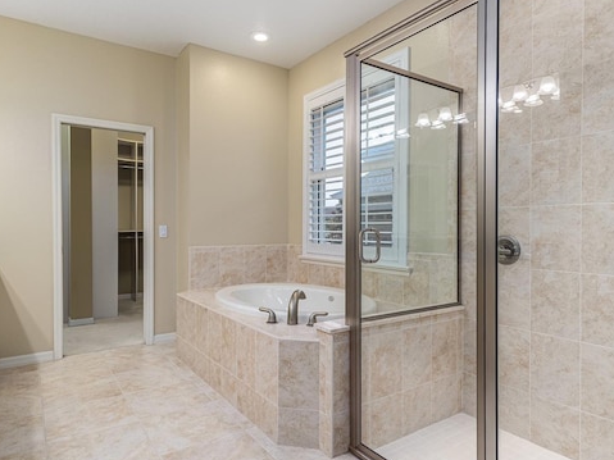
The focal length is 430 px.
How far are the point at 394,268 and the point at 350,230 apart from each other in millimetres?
322

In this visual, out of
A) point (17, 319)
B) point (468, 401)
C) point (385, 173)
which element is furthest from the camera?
point (17, 319)

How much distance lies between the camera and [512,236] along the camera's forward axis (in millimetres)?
2037

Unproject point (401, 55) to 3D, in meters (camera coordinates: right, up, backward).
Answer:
(0.48, 0.88, -2.15)

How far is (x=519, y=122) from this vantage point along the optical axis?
210cm

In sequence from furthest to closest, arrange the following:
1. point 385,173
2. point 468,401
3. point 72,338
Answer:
point 72,338 → point 385,173 → point 468,401

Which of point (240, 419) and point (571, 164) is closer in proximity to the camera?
point (571, 164)

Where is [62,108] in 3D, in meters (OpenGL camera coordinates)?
(-2.00, 0.99, -3.54)

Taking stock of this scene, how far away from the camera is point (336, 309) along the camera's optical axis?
3.35 metres

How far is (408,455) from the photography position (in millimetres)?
1966

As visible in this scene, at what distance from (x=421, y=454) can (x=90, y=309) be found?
416 centimetres

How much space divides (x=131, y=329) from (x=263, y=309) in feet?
8.46

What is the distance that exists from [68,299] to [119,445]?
3157mm

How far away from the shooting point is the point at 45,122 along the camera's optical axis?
3.47 meters

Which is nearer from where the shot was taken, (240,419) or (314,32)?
(240,419)

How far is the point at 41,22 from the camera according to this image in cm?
342

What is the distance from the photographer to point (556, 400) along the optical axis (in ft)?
6.70

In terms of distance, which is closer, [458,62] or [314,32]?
[458,62]

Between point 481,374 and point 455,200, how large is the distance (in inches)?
36.0

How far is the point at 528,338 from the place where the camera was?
2129 mm

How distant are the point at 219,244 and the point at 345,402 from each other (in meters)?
2.20

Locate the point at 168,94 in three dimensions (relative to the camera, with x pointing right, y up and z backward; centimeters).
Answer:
(-129, 127, -403)

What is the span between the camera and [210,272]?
3.84 metres
